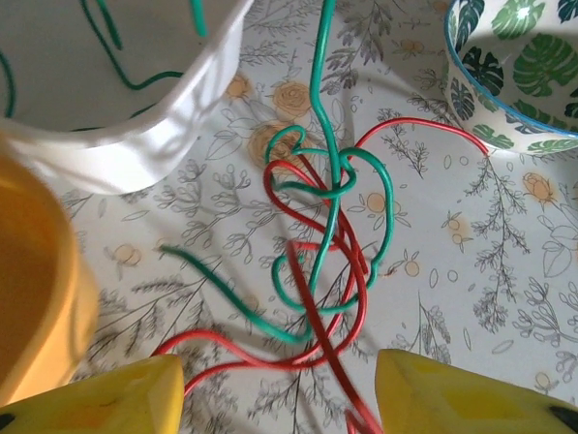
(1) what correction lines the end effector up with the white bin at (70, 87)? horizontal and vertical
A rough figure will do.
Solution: 13 centimetres left and 5 centimetres up.
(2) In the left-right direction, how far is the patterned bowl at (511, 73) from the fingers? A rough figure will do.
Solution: 16 centimetres right.
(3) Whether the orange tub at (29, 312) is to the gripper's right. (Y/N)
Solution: N.
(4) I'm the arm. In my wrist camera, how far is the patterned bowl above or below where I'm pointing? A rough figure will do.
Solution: 6 centimetres up.
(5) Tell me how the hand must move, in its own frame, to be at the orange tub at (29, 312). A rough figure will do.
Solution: 11 centimetres left, 4 centimetres down and 7 centimetres forward.
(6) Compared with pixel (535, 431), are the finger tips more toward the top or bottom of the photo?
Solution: Top.
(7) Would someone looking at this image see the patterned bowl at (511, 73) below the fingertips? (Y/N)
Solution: N.
